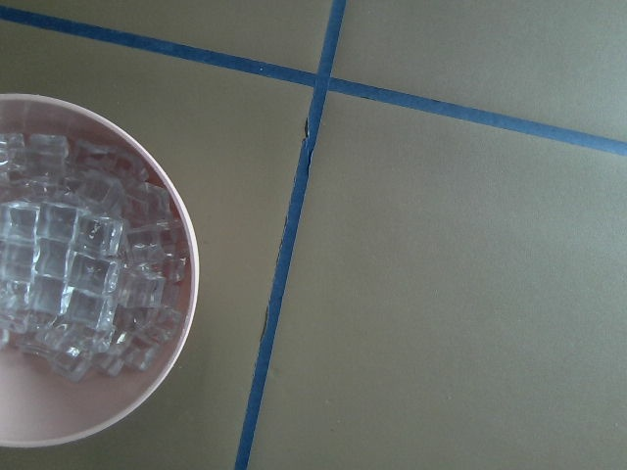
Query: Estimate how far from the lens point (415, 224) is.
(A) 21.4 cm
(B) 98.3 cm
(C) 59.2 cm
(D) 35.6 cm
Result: D
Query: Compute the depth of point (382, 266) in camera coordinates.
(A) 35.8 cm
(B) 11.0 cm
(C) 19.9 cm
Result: A
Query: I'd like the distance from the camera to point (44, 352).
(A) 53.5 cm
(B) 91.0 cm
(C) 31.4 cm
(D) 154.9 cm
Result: C
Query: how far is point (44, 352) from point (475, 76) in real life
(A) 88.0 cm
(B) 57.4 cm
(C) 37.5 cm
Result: C
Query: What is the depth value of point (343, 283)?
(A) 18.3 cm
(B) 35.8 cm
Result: B
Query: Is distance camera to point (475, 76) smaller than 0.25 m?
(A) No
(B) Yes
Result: A
